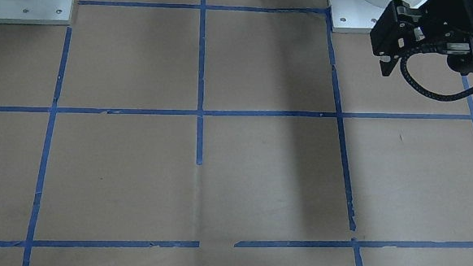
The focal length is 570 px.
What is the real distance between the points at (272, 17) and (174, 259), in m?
0.51
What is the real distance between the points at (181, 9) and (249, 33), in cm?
14.1
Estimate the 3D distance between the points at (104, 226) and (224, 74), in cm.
34.5
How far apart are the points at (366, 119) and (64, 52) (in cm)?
55.5
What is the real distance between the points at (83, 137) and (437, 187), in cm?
58.7
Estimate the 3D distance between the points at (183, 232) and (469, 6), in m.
0.53
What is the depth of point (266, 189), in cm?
90.6
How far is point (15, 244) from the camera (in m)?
0.84
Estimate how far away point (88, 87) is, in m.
0.99
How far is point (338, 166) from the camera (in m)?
0.94
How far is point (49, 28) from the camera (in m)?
1.04
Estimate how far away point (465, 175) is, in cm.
93.6
